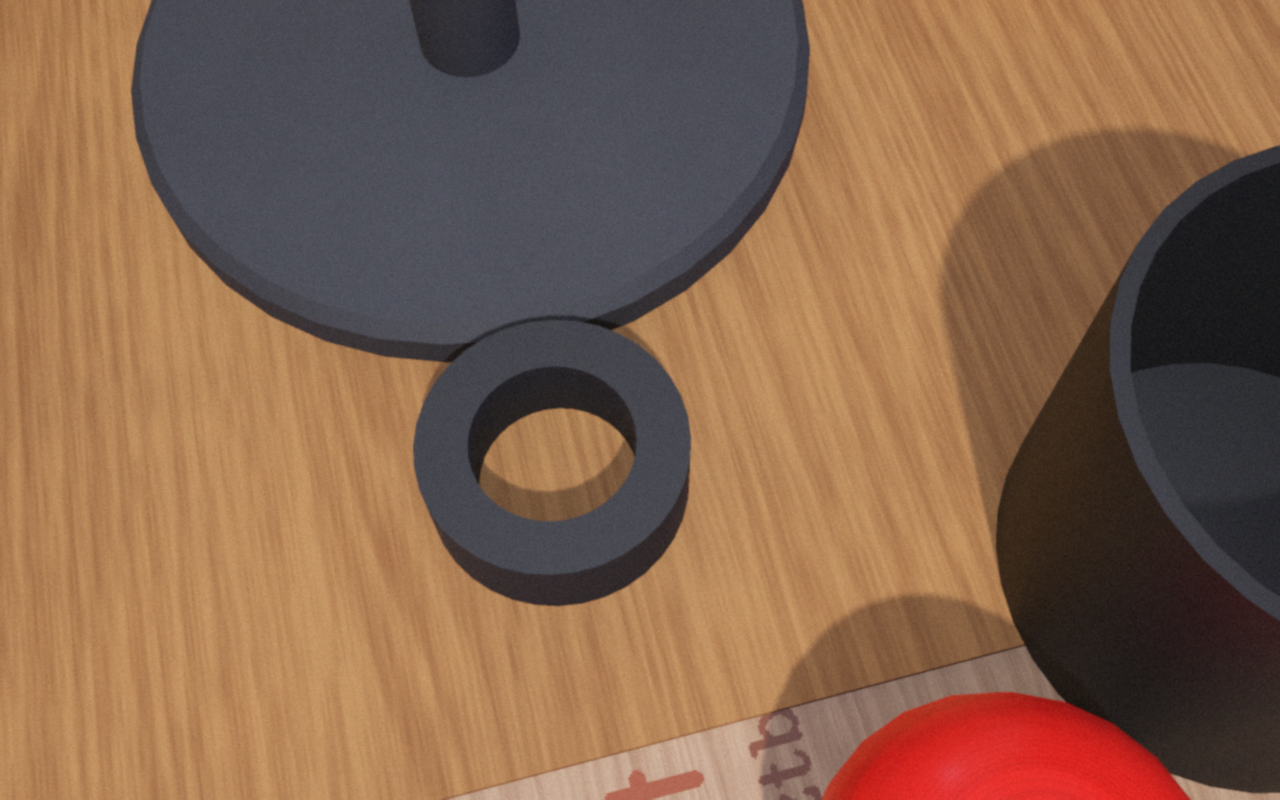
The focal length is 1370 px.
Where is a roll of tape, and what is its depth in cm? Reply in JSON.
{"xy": [526, 387], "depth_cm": 27.1}
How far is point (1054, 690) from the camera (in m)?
0.257
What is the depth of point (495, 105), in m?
0.299
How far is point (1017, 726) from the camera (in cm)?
20.3
